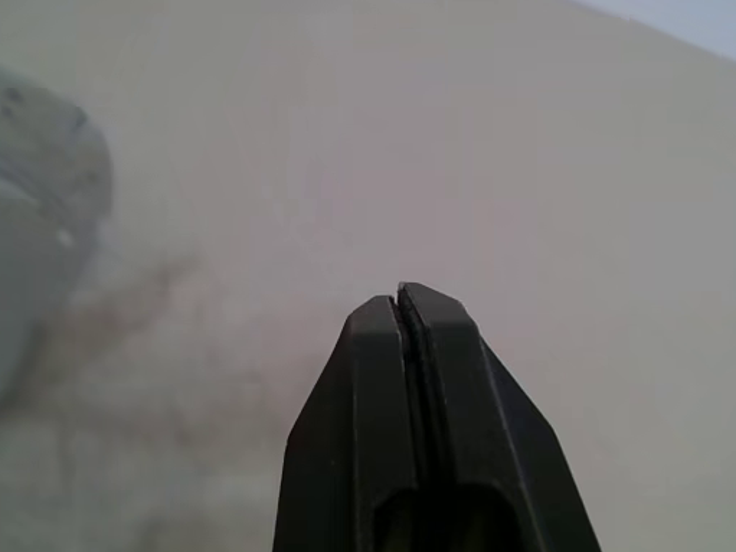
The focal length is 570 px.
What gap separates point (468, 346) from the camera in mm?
73

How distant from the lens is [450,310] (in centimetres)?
8.2

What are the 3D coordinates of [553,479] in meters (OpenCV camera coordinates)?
(0.020, 0.022, 0.062)

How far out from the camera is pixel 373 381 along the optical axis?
69 millimetres

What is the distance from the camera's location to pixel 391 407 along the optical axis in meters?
0.07

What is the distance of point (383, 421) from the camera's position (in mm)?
64

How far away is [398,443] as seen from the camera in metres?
0.06

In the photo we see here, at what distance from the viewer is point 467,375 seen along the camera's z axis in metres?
0.07

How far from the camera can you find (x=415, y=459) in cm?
6.3

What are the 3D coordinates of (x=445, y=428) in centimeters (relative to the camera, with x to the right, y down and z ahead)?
(0.9, 1.7, 6.3)

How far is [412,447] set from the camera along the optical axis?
62 mm

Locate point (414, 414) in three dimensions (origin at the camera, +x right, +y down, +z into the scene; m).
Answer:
(0.005, 0.017, 0.069)
